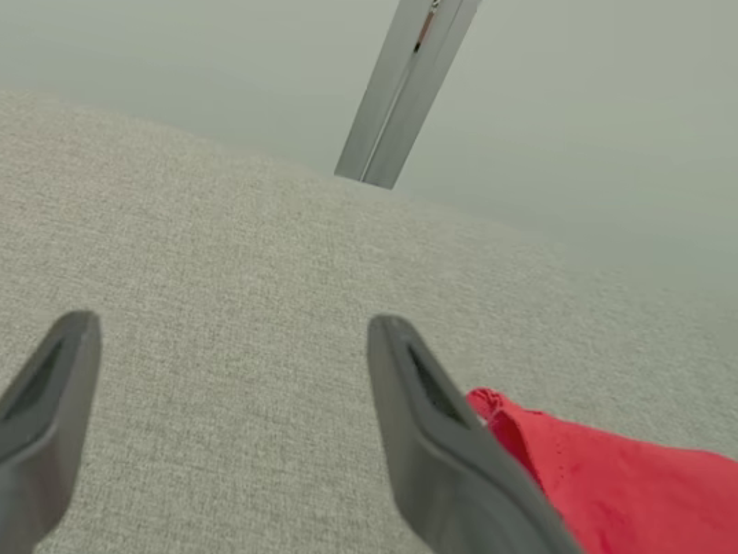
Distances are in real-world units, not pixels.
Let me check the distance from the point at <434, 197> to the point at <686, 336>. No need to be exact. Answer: 42 centimetres
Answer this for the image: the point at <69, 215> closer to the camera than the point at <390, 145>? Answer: Yes
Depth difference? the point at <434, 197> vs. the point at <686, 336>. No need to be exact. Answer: 39 centimetres
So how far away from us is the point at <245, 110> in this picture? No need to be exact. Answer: 74 centimetres
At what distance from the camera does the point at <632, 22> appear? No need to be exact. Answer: 74 centimetres
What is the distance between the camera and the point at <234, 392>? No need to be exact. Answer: 24 centimetres
